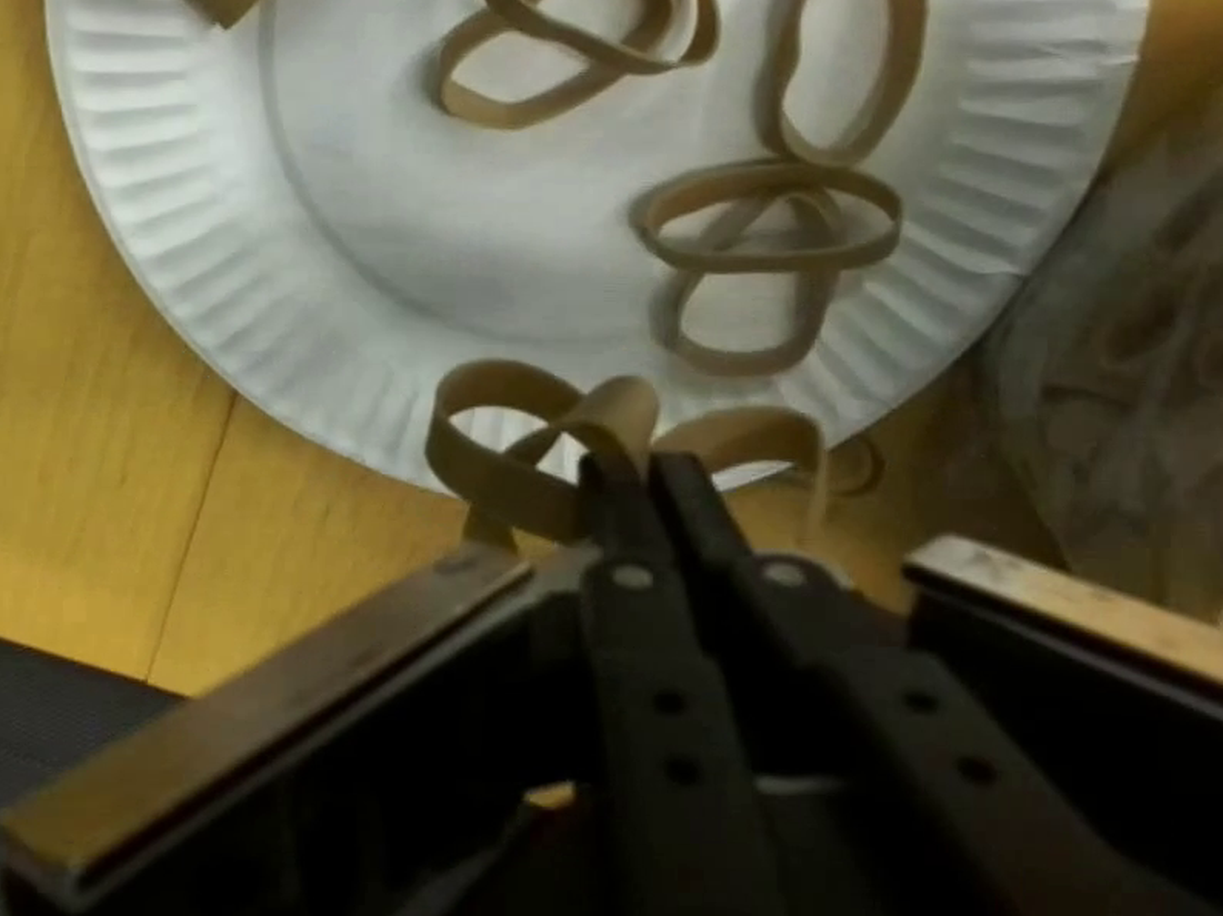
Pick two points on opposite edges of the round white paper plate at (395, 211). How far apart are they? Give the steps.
Real span ≈ 22.6 cm
Opposite edges: (82, 173), (1094, 173)
Span in pixels = 1094 − 82 = 1012 px
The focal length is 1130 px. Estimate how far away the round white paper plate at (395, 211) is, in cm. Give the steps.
Distance = focal length × real span ÷ span in pixels = 1130 × 22.6 ÷ 1012 = 25.2 cm
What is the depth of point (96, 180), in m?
0.268
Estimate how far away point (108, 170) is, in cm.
26.7
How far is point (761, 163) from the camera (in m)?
0.258
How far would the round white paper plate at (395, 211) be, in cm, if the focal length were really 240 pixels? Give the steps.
Distance = focal length × real span ÷ span in pixels = 240 × 22.6 ÷ 1012 = 5.4 cm
